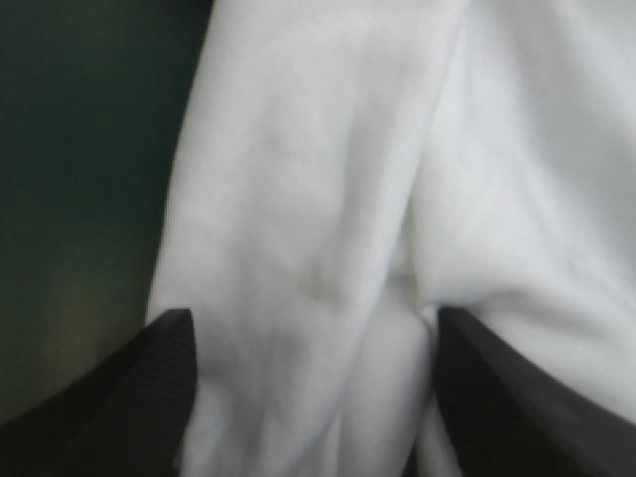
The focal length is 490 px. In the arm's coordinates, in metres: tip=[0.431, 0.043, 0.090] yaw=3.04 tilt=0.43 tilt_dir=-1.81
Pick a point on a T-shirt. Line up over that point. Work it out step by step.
T-shirt: at (328, 199)
Spot straight below the gripper: (320, 343)
Error right in the image ~ 0.002 m
Error up in the image ~ 0.034 m
Image right, in the arm's axes = (cos(yaw), sin(yaw)) = (cos(3.04), sin(3.04)) = (-0.995, 0.101)
Image up, in the arm's axes = (-sin(yaw), cos(yaw)) = (-0.101, -0.995)
Move = error right * image right + error up * image up = 0.002 * (-0.995, 0.101) + 0.034 * (-0.101, -0.995) = (-0.005, -0.034) m
Target = tip + move = (0.431, 0.043) + (-0.005, -0.034) = (0.426, 0.009) m
Length of the move = sqrt((-0.005)**2 + (-0.034)**2) = 0.034 m
Lined up before the move (within 0.02 m)? 0.034 >= 0.02, so no
